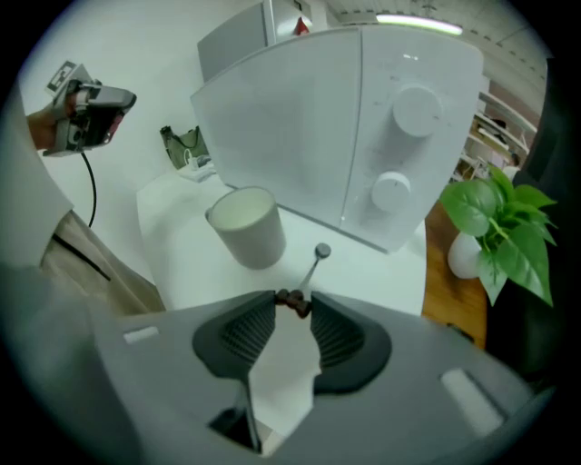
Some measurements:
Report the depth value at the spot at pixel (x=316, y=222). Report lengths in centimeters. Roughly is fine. 24cm
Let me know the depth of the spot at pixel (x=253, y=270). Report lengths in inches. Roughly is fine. 8in
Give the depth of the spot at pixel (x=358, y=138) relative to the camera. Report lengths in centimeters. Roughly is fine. 11cm
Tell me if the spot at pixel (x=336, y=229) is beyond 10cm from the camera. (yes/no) yes
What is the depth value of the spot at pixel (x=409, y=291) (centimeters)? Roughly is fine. 15cm
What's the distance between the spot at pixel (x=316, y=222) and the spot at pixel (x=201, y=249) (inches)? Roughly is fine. 9in
